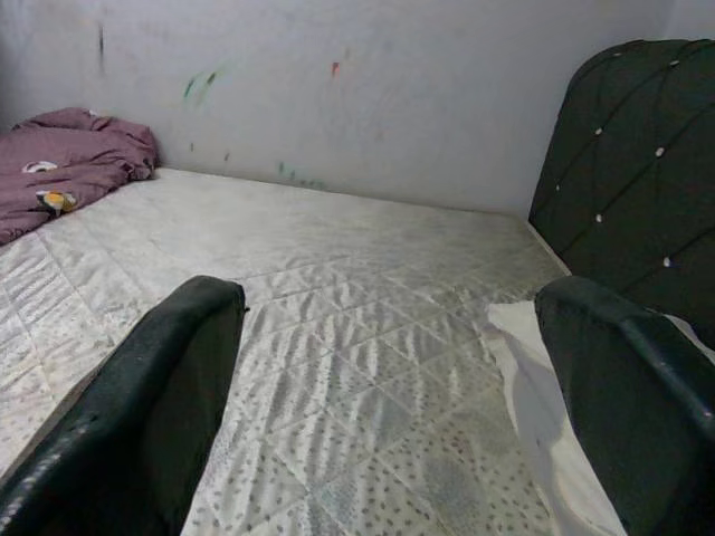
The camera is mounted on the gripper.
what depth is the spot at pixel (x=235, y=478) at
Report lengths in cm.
approx. 51.8 centimeters
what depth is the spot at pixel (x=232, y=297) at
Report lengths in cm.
approx. 9.0 centimeters
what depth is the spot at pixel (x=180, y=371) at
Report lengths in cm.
approx. 6.8 centimeters
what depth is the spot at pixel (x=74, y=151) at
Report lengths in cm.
approx. 131.4 centimeters
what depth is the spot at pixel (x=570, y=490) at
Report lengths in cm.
approx. 46.6 centimeters
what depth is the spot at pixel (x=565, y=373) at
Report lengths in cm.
approx. 9.5 centimeters
